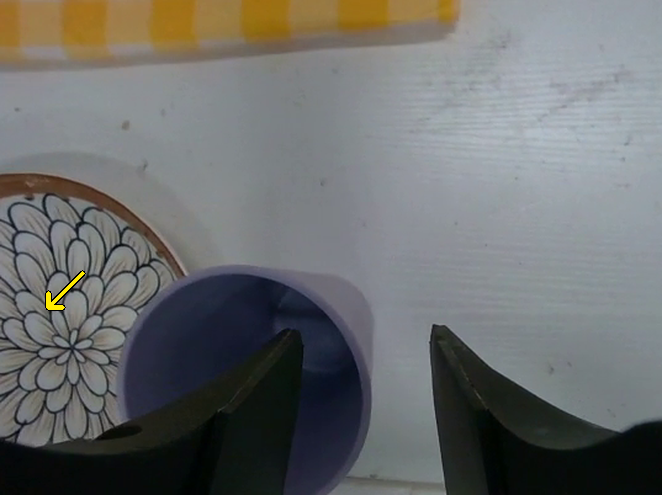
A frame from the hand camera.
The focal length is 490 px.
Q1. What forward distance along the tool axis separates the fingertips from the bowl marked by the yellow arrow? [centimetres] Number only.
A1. 9.3

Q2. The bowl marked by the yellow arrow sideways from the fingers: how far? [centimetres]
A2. left 19.7

